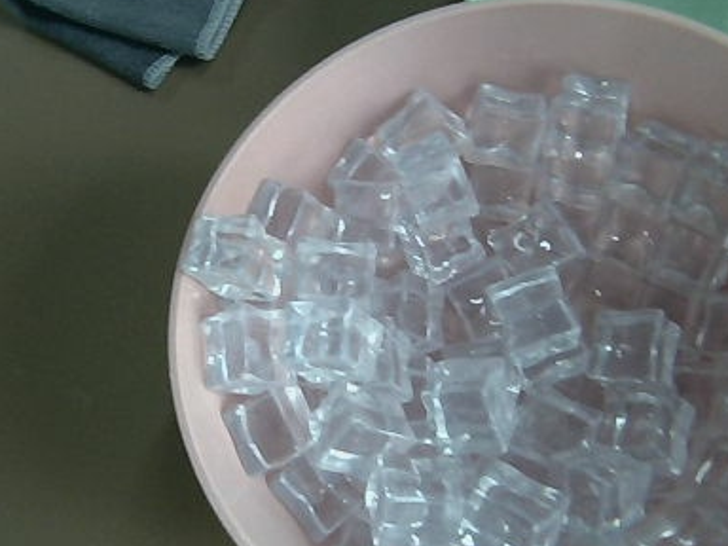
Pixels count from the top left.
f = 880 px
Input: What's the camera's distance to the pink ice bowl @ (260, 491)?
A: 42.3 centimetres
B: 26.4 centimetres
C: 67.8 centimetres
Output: B: 26.4 centimetres
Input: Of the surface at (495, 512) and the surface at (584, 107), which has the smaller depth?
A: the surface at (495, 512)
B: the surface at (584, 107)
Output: A: the surface at (495, 512)
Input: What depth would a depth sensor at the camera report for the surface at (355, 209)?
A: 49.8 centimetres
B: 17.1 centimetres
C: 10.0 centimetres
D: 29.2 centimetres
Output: D: 29.2 centimetres
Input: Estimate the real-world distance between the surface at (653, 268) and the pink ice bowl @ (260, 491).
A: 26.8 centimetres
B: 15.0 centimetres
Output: B: 15.0 centimetres
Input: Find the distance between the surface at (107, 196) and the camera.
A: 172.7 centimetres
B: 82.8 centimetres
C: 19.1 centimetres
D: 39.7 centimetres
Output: D: 39.7 centimetres
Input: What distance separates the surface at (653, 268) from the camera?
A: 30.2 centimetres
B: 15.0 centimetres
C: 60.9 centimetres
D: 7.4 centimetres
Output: A: 30.2 centimetres
